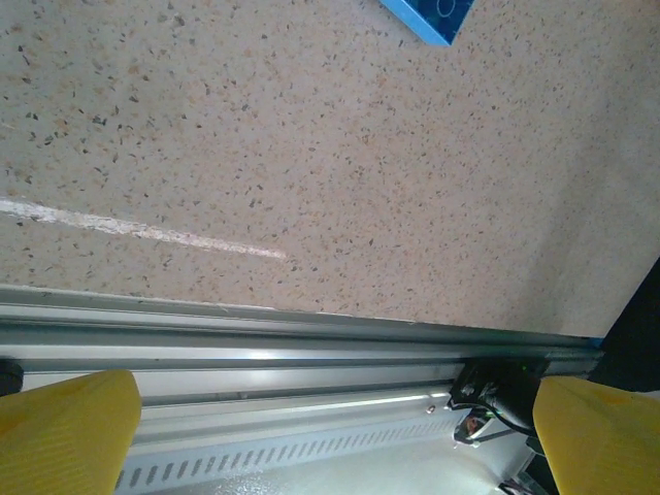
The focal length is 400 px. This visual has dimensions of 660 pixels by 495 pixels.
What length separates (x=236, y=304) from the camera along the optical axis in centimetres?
25.9

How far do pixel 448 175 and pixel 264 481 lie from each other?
31.0 cm

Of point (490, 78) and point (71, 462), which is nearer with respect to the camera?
point (71, 462)

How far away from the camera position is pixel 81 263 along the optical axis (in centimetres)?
20.0

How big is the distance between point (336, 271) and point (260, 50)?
15.4 cm

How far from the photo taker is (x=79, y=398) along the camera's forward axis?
0.244 ft

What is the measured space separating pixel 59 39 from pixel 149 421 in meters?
0.23

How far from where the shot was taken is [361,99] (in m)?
0.24

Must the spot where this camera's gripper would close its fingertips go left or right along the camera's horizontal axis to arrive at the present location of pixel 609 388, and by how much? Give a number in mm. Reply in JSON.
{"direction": "right", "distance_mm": 57}

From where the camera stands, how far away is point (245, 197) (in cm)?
23.0

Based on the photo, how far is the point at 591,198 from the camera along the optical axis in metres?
0.44

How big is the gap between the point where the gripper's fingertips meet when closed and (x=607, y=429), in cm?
5.3

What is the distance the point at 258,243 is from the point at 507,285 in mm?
300

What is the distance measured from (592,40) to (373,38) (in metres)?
0.22

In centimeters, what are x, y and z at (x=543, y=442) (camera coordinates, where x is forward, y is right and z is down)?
(9.0, 4.8, 4.4)

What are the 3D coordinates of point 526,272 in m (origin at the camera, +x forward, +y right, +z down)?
(0.437, 0.215, 0.028)

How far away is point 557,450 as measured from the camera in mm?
84

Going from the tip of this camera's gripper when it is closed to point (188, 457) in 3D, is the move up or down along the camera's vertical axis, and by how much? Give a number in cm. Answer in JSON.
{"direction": "down", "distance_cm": 12.3}

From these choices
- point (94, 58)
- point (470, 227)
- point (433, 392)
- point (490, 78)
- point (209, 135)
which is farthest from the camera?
point (433, 392)

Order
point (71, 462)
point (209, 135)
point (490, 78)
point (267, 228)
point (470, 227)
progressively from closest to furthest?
point (71, 462), point (209, 135), point (267, 228), point (490, 78), point (470, 227)

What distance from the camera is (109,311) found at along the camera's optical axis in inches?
8.80

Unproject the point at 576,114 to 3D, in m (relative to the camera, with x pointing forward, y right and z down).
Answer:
(0.358, 0.223, -0.119)

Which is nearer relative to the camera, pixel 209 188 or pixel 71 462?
pixel 71 462

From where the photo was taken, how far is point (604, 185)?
1.452ft

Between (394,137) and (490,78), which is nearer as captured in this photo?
(394,137)

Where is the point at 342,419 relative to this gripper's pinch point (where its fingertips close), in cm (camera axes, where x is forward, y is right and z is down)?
(28.3, 1.1, 12.7)
